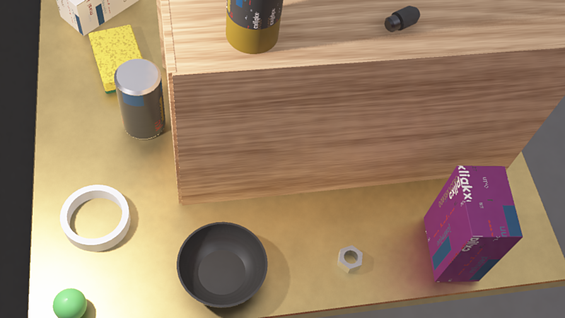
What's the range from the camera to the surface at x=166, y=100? 105.1 cm.
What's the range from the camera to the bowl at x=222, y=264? 91.1 cm.
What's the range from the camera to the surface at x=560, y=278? 95.5 cm.
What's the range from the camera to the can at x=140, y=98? 91.5 cm.
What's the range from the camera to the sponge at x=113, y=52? 105.4 cm.
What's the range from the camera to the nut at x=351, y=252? 93.4 cm.
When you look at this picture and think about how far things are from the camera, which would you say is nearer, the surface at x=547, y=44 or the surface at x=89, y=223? The surface at x=547, y=44.
